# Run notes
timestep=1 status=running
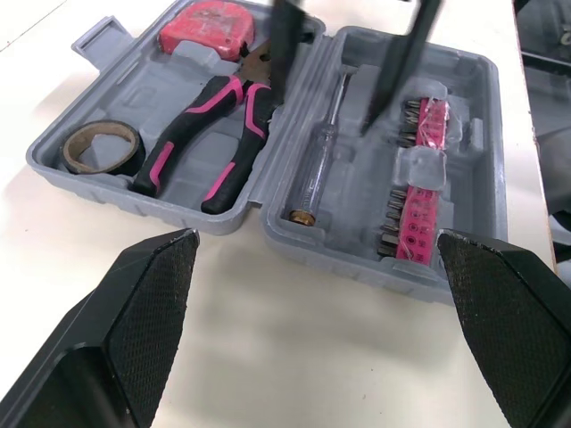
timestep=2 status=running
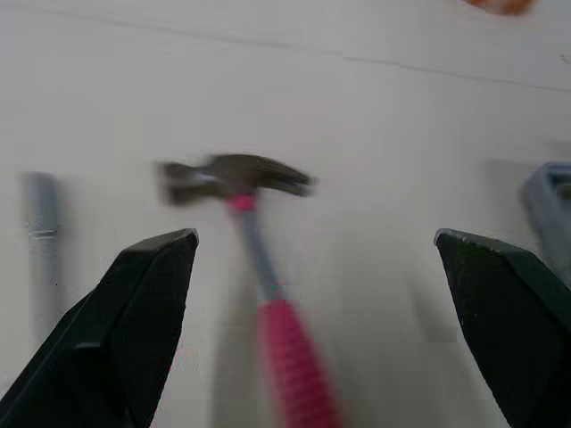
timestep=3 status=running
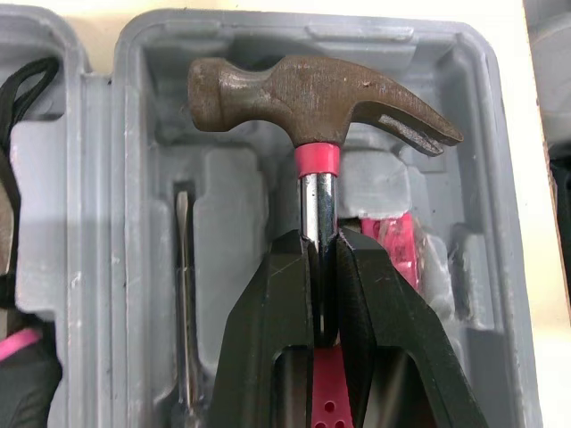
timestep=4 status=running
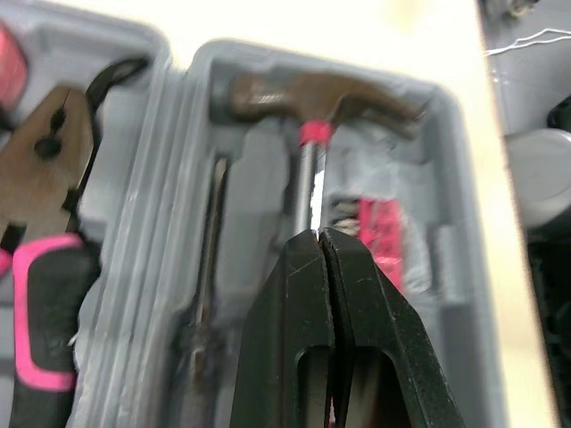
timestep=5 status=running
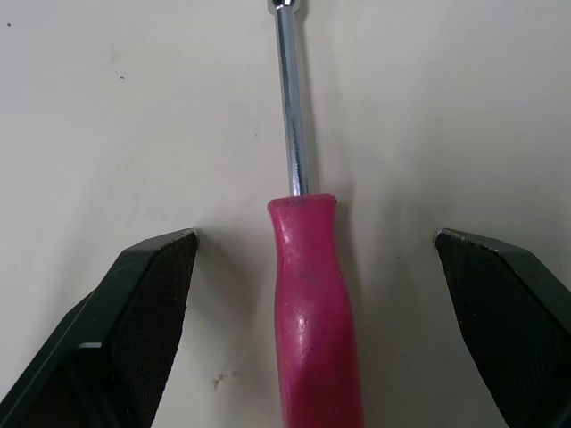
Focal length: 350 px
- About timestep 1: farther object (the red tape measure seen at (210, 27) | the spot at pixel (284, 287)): the red tape measure seen at (210, 27)
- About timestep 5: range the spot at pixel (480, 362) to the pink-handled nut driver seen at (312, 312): 38 mm
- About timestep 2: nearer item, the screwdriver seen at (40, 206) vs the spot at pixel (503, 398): the spot at pixel (503, 398)
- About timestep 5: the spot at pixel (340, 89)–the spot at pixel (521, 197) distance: 61 mm
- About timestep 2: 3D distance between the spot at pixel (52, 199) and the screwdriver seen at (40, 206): 5 mm
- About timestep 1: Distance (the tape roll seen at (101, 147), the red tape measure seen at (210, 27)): 123 mm
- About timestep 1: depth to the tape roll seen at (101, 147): 197 mm
